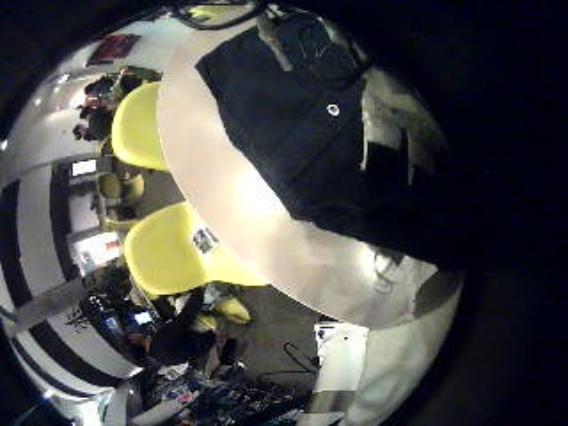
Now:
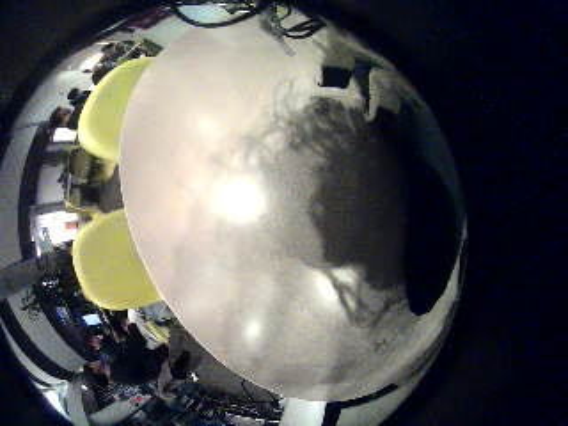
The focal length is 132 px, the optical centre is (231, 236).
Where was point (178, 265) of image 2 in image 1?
[218, 193]
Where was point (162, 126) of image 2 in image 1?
[195, 129]
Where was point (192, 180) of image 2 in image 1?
[218, 147]
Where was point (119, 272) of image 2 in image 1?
[170, 259]
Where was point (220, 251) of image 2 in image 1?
[237, 172]
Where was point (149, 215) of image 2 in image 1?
[198, 175]
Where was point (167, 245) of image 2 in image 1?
[211, 185]
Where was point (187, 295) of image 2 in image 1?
[225, 210]
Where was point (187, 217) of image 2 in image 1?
[219, 164]
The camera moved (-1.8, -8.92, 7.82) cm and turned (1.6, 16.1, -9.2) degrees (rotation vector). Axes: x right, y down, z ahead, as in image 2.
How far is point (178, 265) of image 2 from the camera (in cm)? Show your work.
Match in image 1: (218, 193)
Lens distortion: small
Corrected for the turn = (218, 193) rotated by (-1.6, -16.1, 9.2) degrees = (186, 190)
Parallax in y = 190 - 265 = -75 px
Pixels from centre = 190 - 236 = -46 px
Depth = (focal length * move down - pixels from centre * move ahead) / parallax = (132 * (-8.92) - (-46) * 7.82) / (-75) = (-1177.44 - (-359.72)) / (-75) = -817.72 / (-75) = 10.9 cm
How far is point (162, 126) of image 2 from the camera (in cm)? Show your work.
Match in image 1: (195, 129)
Lens distortion: too large to triangulate
Depth: about 8.7 cm
